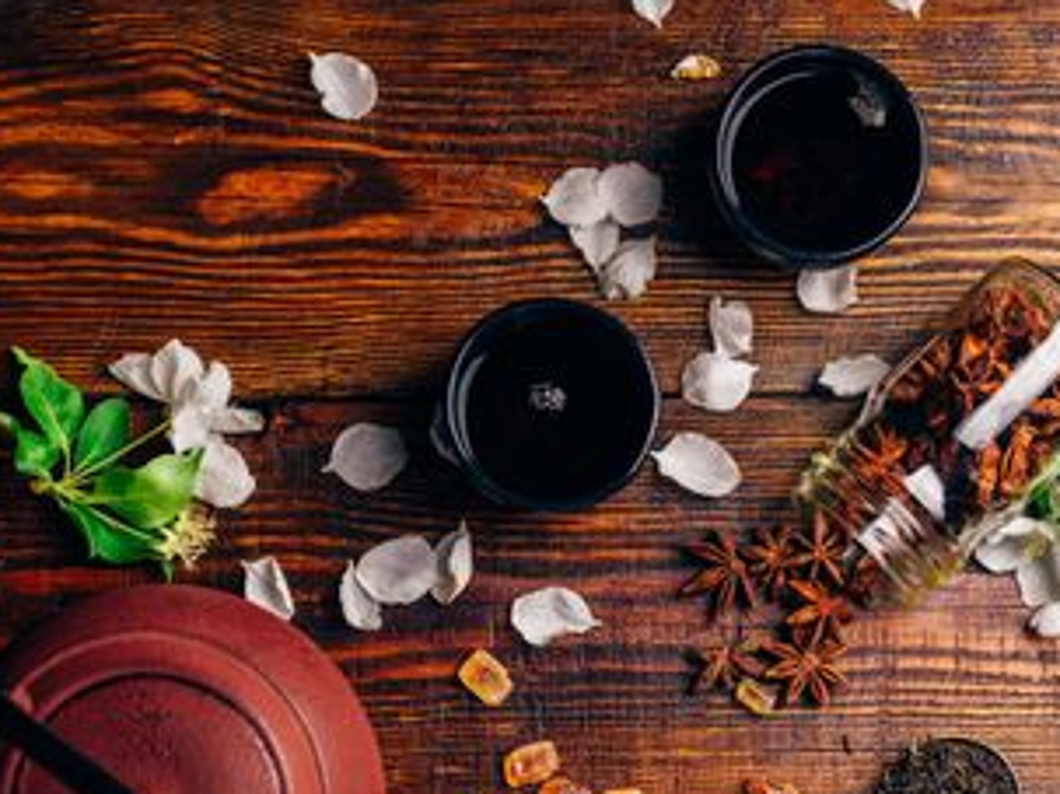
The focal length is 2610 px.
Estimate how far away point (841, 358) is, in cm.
97.3
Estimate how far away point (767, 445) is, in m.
0.974
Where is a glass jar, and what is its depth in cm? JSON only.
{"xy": [967, 428], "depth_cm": 93.8}
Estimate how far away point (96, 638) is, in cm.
85.6
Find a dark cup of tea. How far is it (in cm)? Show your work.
Location: (816, 155)
Endpoints: (778, 260), (858, 54)
Span in the image = sqrt((858 - 778)^2 + (260 - 54)^2) = 221 px
Physical span ≈ 8.1 cm
Distance from the camera = focal length * physical span / span in the image = 2610 * 8.1 / 221 = 95.7 cm
